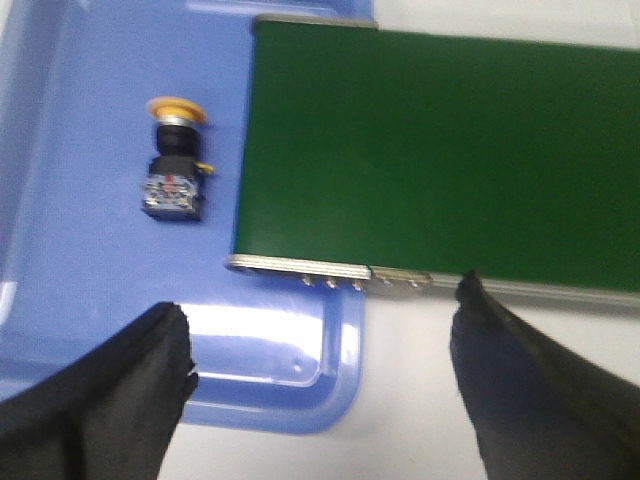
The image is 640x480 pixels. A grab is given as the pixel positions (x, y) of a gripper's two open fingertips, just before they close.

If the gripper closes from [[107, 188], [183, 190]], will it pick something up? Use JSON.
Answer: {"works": false, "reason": "finger_hits_object"}

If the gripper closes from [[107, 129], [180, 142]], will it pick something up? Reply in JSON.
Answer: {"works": false, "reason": "finger_hits_object"}

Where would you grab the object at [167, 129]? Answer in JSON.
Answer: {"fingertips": [[138, 148], [228, 183]]}

